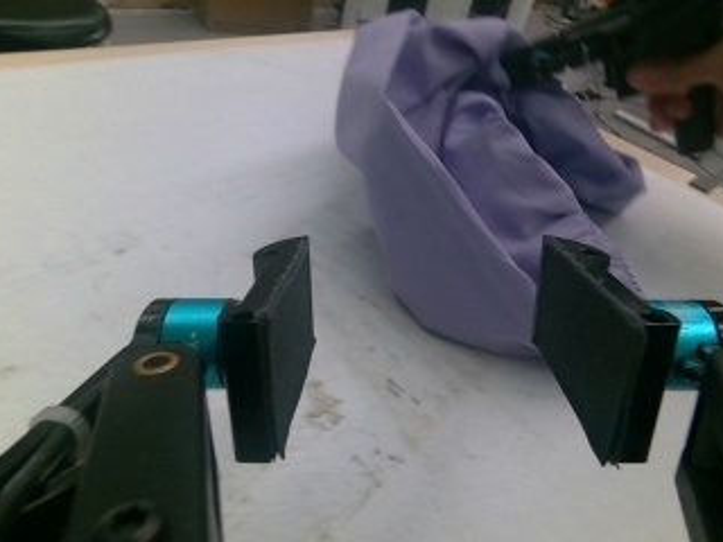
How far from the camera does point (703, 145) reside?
12.65 inches

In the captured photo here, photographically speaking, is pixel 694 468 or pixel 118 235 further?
pixel 118 235

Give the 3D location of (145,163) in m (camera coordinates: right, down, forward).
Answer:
(-0.123, -0.061, 0.285)

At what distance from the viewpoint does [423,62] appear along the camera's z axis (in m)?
0.269

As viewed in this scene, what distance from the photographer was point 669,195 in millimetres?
409

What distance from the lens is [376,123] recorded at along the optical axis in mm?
212

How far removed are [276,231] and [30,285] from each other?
0.110m

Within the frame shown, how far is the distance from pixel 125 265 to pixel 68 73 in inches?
8.36

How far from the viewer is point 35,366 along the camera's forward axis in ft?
0.580

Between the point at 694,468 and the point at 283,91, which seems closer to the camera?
the point at 694,468

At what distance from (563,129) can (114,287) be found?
29.0 centimetres

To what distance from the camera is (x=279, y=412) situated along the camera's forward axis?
3.24 inches

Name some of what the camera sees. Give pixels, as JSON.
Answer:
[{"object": "cloth", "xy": [480, 193]}]

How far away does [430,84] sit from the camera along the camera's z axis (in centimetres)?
27.1

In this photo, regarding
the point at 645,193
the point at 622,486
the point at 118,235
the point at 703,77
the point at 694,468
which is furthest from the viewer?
the point at 645,193

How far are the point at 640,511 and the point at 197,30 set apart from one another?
259.5 centimetres

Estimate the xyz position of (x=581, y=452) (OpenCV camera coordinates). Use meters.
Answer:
(0.088, 0.073, 0.192)

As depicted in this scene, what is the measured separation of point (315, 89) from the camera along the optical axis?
16.50 inches
